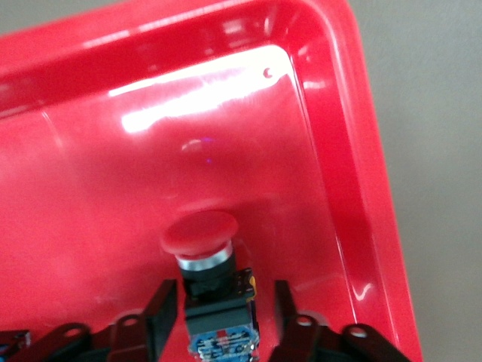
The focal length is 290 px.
For pointing straight at the red-capped button, is the needed shift up or down in the camera frame? Answer in a sentence. Pointing the TCP at the red-capped button means moving it in the image up.
For pointing straight at the red tray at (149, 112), is the needed shift up or down in the camera frame? Answer in a sentence. Pointing the TCP at the red tray means moving it in the image up.
What's the left-right separation from the fingertips to the red tray? I need it in centimeters. Roughly is fine. Answer in a sentence. Compared with the fingertips, the red tray sits off to the side by 4 cm to the left.
How far left/right must the TCP travel to sit in line with the red-capped button? I need it in centimeters. Roughly is fine. Answer in a sentence. Relative to the jaws, the side-to-side position of the red-capped button is 1 cm to the left.
